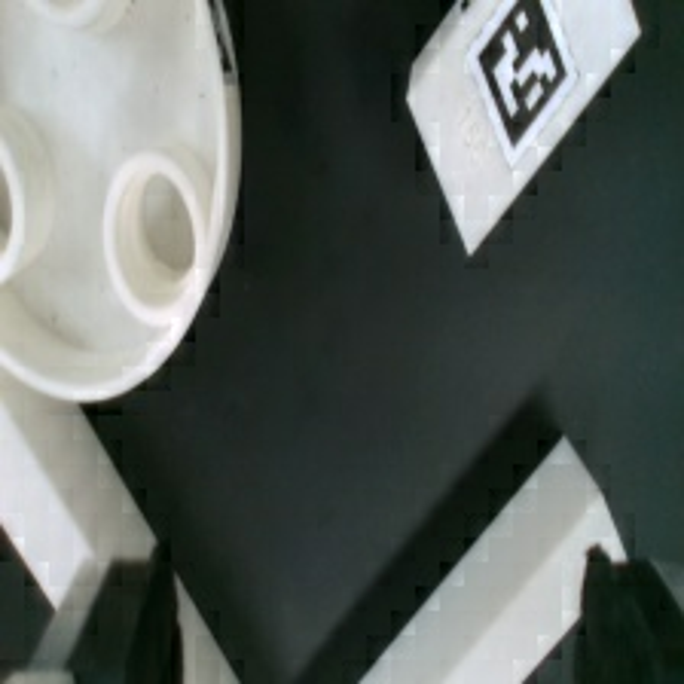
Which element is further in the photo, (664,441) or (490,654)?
(664,441)

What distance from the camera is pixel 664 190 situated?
0.19 m

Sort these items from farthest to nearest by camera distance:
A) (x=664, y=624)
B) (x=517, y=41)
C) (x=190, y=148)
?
(x=190, y=148), (x=517, y=41), (x=664, y=624)

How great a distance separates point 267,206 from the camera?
0.18 metres

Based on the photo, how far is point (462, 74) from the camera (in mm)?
146

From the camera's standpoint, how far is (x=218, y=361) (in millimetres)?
194

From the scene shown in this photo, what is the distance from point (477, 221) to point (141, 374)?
0.11 meters

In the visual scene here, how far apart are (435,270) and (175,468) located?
116 millimetres

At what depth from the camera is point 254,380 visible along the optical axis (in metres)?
0.20

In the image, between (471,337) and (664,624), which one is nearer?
(664,624)

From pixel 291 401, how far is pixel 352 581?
0.05 metres

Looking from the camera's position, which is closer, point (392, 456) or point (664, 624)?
point (664, 624)

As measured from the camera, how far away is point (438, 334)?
0.642ft

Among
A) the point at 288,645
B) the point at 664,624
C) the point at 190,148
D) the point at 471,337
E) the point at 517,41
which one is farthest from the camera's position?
the point at 288,645

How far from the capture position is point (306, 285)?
190 mm

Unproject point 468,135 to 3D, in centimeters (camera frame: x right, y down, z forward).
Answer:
(3.8, -3.5, 14.9)

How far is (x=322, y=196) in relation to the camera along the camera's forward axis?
0.607ft

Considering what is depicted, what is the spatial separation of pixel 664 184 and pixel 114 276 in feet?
0.67

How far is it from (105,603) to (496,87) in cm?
12.9

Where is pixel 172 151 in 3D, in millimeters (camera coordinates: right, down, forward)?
(-57, -34, 159)

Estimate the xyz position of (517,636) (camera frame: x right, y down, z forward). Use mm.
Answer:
(65, 65, 185)

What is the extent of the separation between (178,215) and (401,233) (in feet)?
0.28

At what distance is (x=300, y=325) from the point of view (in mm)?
193
